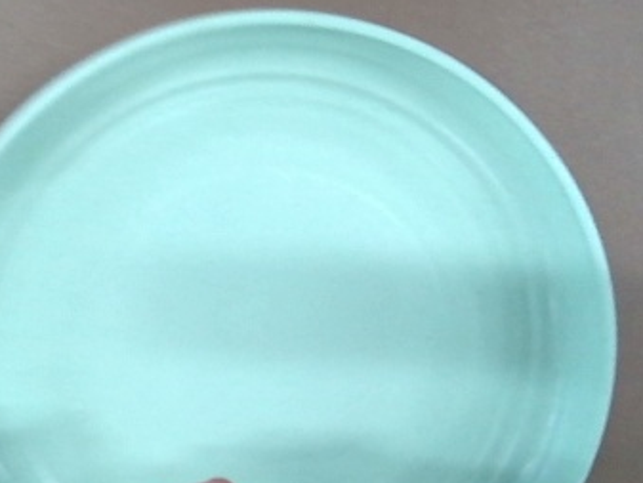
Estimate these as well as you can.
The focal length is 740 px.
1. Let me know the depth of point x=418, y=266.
228 millimetres
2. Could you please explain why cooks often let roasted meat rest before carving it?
Resting helps the meat retain its juices, so less liquid runs out when it is carved.
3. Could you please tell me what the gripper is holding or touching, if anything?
No gripper is clearly visible, so I'm afraid I can't tell whether it is holding or touching anything.
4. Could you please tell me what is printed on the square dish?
Actually, the dish is round, with no visible print.
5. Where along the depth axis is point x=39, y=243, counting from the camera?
204 millimetres
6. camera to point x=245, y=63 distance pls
203 millimetres
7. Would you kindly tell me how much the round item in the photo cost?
Sorry, I can't tell its price from a photo.
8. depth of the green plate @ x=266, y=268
222 millimetres
